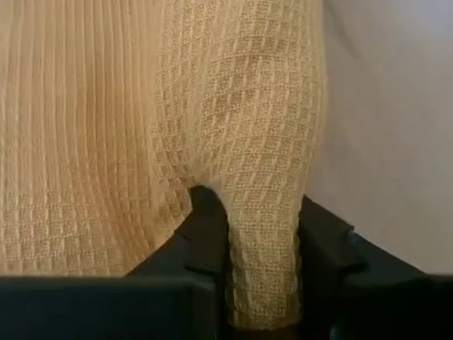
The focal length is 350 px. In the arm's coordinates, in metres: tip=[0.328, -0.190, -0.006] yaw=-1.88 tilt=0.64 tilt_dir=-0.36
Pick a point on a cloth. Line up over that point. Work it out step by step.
Cloth: pixel (260, 221)
Spot straight below the gripper: (252, 210)
Gap right in the picture: about -0.001 m
Gap up in the picture: about -0.006 m
Picture right, in the arm's axes = (cos(yaw), sin(yaw)) = (cos(-1.88), sin(-1.88)) = (-0.304, -0.953)
Picture up, in the arm's axes = (-sin(yaw), cos(yaw)) = (0.953, -0.304)
Move = gap right * picture right + gap up * picture up = -0.001 * (-0.304, -0.953) + (-0.006) * (0.953, -0.304) = (-0.005, 0.003) m
Target = tip + move = (0.328, -0.190) + (-0.005, 0.003) = (0.323, -0.187) m
Distance to move = sqrt((-0.005)^2 + 0.003^2) = 0.006 m
Already lined up (within 0.02 m)? 0.006 < 0.02, so yes
